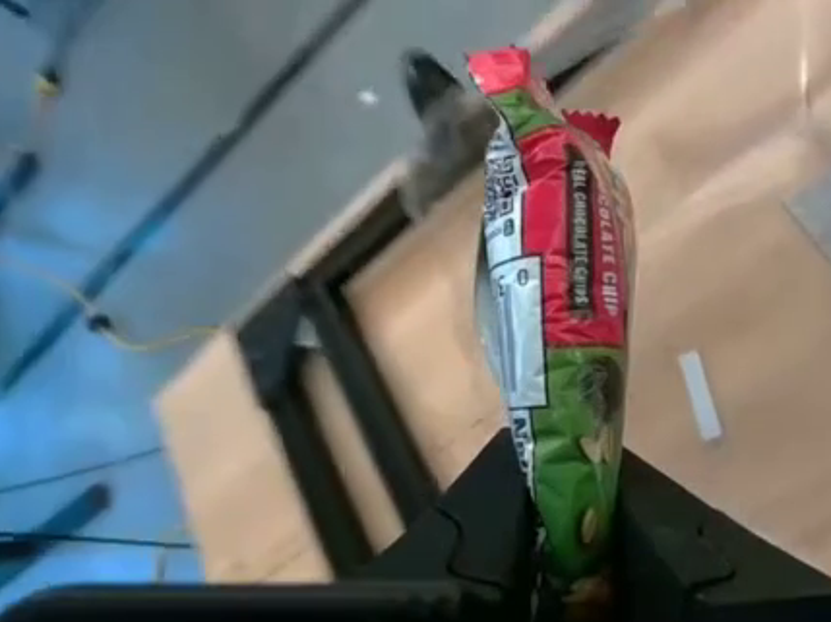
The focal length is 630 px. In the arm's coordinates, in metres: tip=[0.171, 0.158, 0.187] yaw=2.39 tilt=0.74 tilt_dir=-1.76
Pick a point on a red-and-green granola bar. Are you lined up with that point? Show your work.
Red-and-green granola bar: pixel (554, 318)
Spot straight below the gripper: (723, 497)
Offset right in the picture ≈ 0.013 m (measured in the arm's xy plane; from this camera angle, the point appears left of the landing spot)
Offset up in the picture ≈ 0.015 m
Picture right, in the arm's axes = (cos(yaw), sin(yaw)) = (cos(2.39), sin(2.39)) = (-0.731, 0.683)
Picture up, in the arm's axes = (-sin(yaw), cos(yaw)) = (-0.683, -0.731)
Move = offset right * picture right + offset up * picture up = 0.013 * (-0.731, 0.683) + 0.015 * (-0.683, -0.731) = (-0.020, -0.002) m
Goal = tip + move = (0.171, 0.158) + (-0.020, -0.002) = (0.151, 0.156) m
Distance to move = sqrt((-0.020)^2 + (-0.002)^2) = 0.02010 m
Lined up (within 0.02 m)? 0.02010 >= 0.02, so no
